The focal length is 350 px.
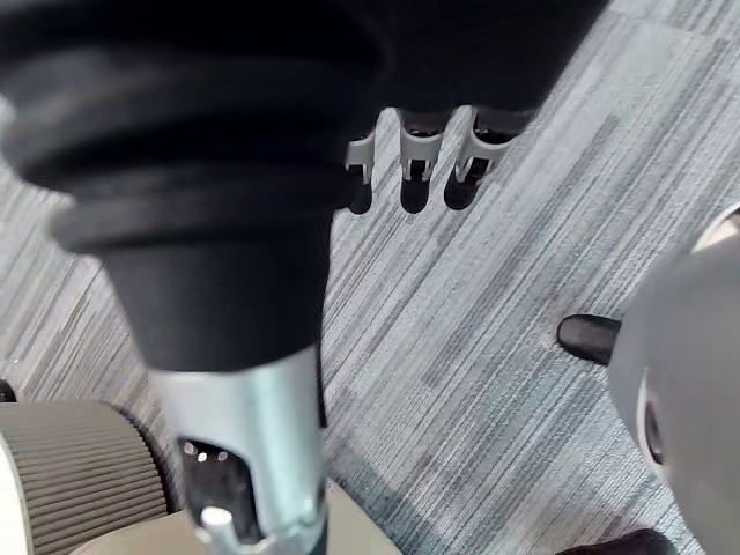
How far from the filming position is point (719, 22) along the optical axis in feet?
1.676

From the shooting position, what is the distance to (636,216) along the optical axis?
1.675 feet

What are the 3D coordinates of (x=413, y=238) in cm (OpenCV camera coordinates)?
(9.6, -9.6, 63.6)

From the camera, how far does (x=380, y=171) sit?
69.0 cm

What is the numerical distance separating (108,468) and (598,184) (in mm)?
981

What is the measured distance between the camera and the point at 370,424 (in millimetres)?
607

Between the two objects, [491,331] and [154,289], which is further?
[491,331]

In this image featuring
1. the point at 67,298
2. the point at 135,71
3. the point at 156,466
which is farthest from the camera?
the point at 67,298

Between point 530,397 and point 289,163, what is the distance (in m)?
0.577

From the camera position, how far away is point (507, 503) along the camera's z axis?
51.1cm

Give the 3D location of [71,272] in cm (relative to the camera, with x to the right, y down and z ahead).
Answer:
(-87.3, -5.6, 103.9)

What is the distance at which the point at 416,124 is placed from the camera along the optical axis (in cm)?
11.5

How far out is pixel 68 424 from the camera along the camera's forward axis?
0.675 metres

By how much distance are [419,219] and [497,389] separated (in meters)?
0.320

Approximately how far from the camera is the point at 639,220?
0.509m

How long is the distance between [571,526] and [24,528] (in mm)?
770

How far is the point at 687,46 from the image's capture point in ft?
1.719

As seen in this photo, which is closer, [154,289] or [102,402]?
[154,289]

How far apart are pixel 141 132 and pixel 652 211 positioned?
2.151 ft

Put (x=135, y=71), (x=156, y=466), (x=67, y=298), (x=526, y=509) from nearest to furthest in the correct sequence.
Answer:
(x=135, y=71)
(x=526, y=509)
(x=156, y=466)
(x=67, y=298)

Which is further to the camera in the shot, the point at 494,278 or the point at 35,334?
the point at 35,334

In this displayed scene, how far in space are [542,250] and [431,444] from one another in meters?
0.359

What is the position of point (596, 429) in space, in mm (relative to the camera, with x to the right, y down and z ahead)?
(331, 196, 488)
